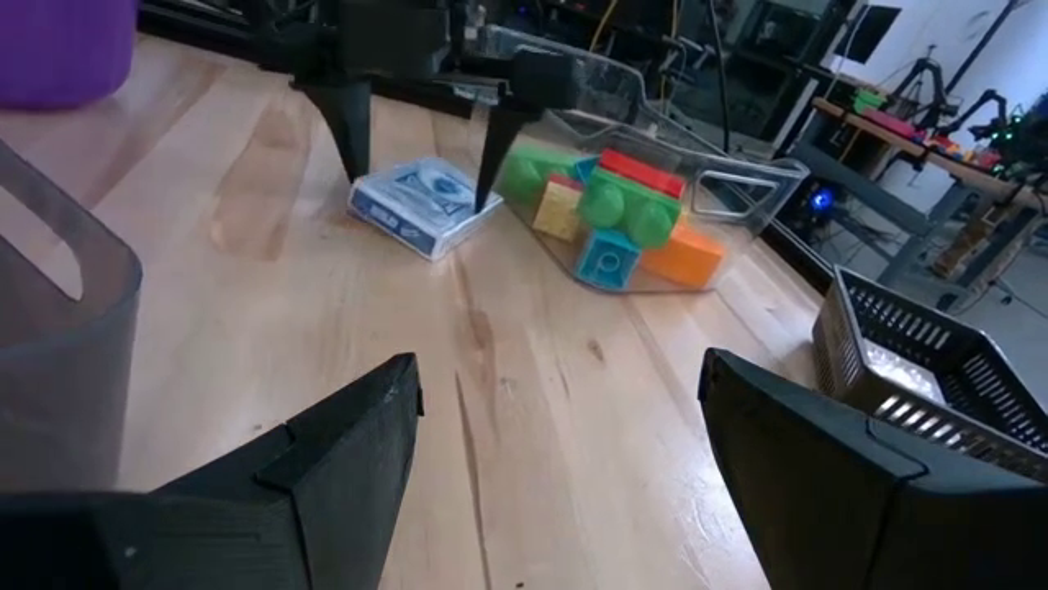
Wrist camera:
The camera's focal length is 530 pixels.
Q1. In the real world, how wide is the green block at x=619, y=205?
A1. 3.3 centimetres.

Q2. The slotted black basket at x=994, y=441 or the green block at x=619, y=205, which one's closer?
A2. The slotted black basket.

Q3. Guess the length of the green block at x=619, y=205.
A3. 6.2 centimetres.

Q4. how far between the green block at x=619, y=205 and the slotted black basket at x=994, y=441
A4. 22.8 centimetres.

